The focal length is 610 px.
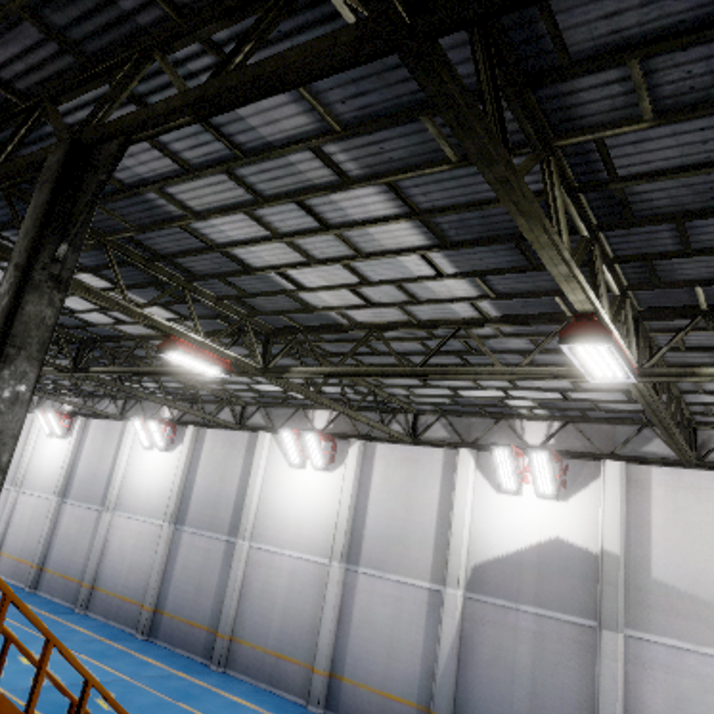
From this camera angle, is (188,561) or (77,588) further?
(77,588)

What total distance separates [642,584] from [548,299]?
9130mm

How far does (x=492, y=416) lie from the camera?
18866mm

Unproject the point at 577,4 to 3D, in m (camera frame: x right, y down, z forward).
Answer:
(1.70, -2.75, 4.70)

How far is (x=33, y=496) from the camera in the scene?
97.9 ft

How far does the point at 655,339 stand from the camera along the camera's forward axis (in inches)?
442

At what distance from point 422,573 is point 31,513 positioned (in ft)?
68.6

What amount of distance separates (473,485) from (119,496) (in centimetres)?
1605

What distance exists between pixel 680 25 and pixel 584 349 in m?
3.98

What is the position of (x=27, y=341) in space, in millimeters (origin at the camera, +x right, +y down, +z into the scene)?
(-2806, -139, 5005)

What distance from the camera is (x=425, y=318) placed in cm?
1200

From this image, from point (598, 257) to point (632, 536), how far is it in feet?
34.8

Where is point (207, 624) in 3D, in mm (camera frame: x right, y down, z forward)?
(-5321, 9316, 21959)

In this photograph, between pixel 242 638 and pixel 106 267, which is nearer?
pixel 106 267

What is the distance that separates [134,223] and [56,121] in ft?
11.7

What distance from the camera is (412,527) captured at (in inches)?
753

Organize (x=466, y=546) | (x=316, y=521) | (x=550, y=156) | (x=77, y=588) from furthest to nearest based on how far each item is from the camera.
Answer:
(x=77, y=588) → (x=316, y=521) → (x=466, y=546) → (x=550, y=156)

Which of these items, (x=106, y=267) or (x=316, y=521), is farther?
(x=316, y=521)

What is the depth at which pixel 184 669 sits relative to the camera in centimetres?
2035

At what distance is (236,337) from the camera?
1471 centimetres

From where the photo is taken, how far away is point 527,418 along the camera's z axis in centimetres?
1831

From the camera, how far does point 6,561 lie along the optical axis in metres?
29.3

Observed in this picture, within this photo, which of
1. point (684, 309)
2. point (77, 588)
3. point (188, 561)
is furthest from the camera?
point (77, 588)
